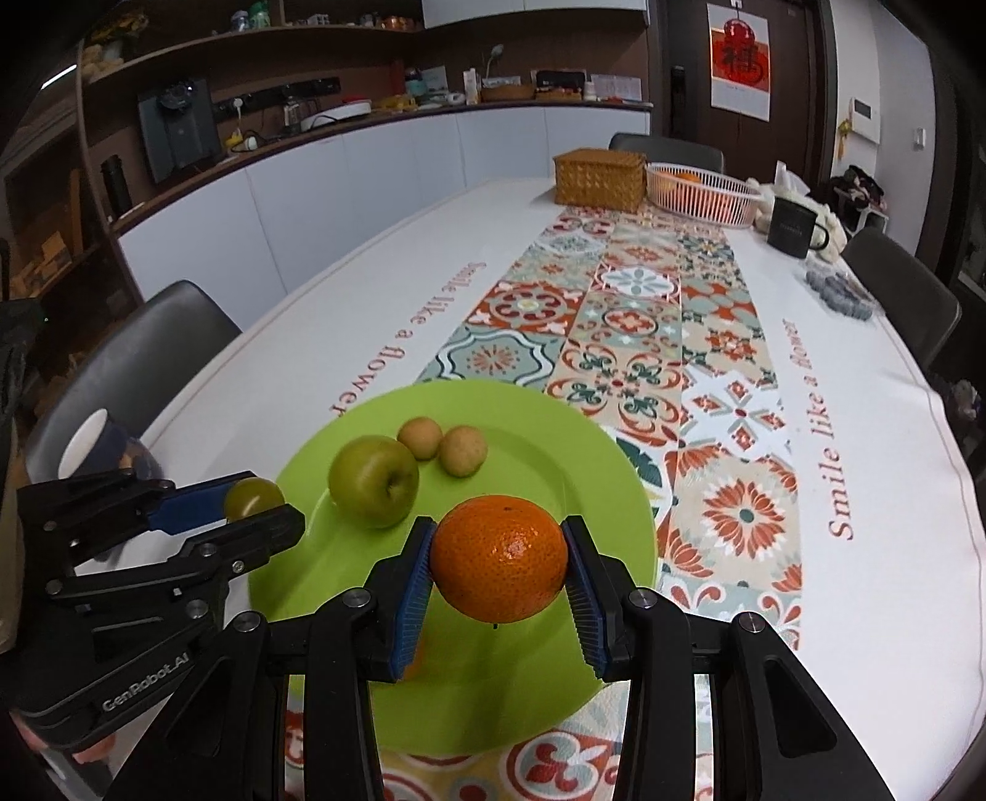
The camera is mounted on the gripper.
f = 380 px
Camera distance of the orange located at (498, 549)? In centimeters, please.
9.5cm
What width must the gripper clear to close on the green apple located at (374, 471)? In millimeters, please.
47mm
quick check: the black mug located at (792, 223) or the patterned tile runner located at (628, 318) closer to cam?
The patterned tile runner
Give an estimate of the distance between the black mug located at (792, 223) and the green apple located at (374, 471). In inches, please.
28.3in
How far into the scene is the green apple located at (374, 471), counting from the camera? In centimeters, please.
17.7cm
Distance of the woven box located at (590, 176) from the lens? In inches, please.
22.1in
